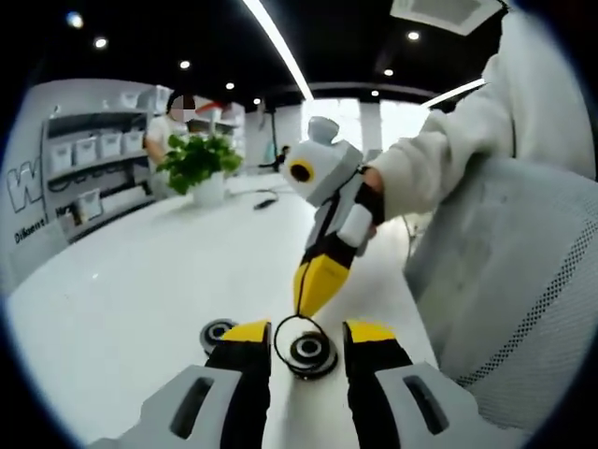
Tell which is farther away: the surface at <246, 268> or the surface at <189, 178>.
the surface at <189, 178>
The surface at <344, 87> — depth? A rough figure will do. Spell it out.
three hundred ninety-two centimetres
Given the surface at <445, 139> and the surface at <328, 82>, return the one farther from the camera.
the surface at <328, 82>
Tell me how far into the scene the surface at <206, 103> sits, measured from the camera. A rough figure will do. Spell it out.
three hundred sixteen centimetres
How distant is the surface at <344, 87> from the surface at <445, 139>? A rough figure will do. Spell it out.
five hundred twelve centimetres
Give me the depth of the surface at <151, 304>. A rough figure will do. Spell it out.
twenty centimetres
